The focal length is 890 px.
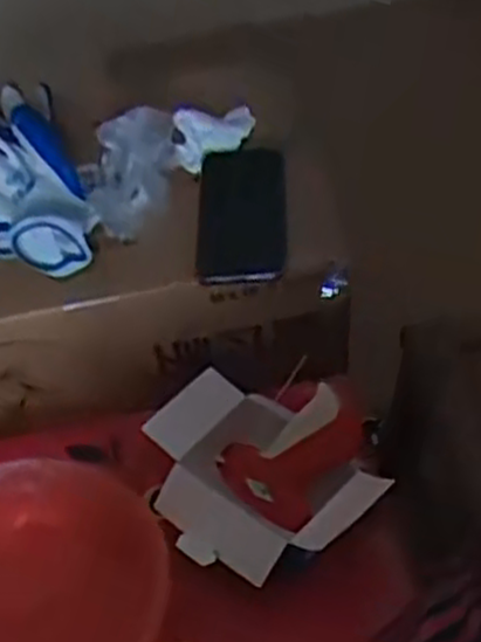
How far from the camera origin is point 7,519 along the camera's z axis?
74.9cm

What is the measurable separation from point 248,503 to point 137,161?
0.31m

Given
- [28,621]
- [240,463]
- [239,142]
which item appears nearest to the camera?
[28,621]

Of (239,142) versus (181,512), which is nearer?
(181,512)

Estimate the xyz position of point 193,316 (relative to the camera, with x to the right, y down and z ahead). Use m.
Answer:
(-0.041, -0.003, 0.794)

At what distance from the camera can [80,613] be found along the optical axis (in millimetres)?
694

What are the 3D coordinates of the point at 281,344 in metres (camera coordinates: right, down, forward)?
(0.038, 0.022, 0.828)

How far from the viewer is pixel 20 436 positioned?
868mm

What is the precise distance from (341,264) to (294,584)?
0.924 ft

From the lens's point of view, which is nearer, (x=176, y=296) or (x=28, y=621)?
(x=28, y=621)

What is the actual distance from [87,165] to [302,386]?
28.9 centimetres

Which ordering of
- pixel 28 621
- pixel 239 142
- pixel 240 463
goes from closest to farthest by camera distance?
pixel 28 621 < pixel 240 463 < pixel 239 142

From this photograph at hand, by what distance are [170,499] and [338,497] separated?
0.15 meters

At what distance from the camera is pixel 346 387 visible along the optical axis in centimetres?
85.8

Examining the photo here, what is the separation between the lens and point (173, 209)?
0.83 metres

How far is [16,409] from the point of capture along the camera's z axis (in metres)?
0.85

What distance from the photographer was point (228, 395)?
0.80 m

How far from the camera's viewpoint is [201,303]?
2.571 feet

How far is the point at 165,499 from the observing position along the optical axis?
2.455 feet

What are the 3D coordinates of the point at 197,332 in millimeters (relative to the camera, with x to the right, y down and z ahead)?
(-39, 12, 807)

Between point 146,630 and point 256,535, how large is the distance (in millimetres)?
118

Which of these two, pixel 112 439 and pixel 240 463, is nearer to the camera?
pixel 240 463

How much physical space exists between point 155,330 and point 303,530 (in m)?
0.23
